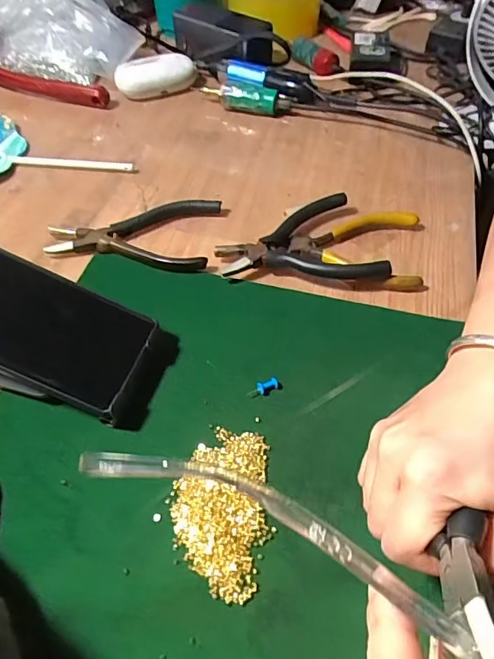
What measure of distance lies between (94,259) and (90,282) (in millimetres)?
23

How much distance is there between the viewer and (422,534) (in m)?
0.193

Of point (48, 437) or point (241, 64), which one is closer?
point (48, 437)

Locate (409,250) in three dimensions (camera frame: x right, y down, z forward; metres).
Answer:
(0.135, -0.065, 0.390)

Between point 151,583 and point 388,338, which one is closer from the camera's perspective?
point 151,583

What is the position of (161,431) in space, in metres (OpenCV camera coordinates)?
(-0.054, 0.065, 0.298)

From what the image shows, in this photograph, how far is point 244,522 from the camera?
26.1 cm

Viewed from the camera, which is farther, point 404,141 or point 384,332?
point 404,141

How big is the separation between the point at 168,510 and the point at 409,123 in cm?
43.9

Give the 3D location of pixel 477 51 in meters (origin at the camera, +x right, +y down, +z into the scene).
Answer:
(0.229, -0.275, 0.467)

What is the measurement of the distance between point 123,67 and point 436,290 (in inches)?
16.95

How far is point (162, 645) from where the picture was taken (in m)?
0.229

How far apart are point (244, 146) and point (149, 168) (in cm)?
10.5

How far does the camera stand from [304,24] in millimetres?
690

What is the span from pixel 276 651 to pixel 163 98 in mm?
543

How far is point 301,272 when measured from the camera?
364 millimetres

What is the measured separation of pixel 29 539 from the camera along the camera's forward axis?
0.854 feet

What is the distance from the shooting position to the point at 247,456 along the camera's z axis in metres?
0.282

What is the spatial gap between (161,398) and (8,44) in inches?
22.02

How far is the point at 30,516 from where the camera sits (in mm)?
268

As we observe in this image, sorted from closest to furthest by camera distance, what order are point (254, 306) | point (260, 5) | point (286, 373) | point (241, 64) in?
point (286, 373) → point (254, 306) → point (241, 64) → point (260, 5)

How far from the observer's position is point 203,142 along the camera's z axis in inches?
19.42

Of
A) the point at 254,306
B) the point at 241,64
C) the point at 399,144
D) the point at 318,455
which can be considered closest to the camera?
the point at 318,455
